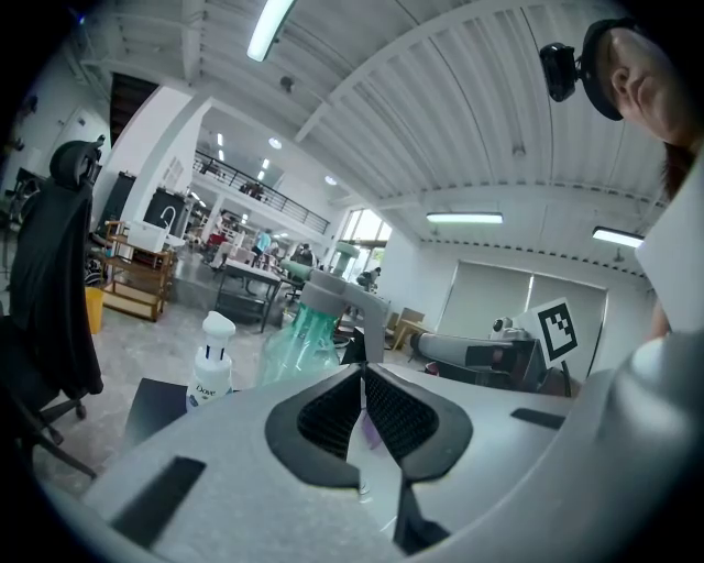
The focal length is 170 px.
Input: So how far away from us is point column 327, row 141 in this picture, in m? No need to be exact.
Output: 2.0 m.
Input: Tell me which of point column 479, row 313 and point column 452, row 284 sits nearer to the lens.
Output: Point column 479, row 313.
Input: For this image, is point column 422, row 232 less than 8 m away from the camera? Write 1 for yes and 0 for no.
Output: 1
